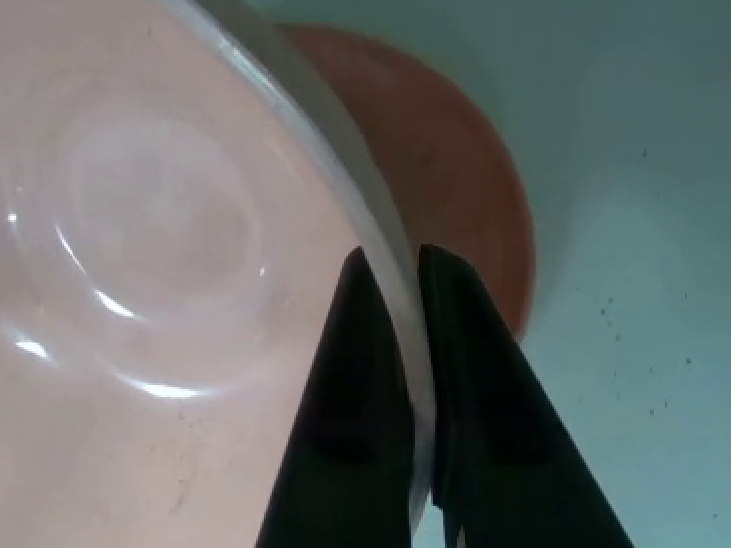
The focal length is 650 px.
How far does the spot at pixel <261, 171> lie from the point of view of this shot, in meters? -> That's 0.147 m.
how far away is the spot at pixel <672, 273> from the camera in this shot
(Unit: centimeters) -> Roughly 21.8 cm from the viewpoint.
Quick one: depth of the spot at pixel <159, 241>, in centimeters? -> Estimated at 16.5 cm.
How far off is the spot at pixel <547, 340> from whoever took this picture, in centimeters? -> Looks like 21.3 cm.
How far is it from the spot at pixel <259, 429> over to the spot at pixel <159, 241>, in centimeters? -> Somewhere around 5.4 cm.
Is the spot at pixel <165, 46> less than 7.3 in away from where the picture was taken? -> yes
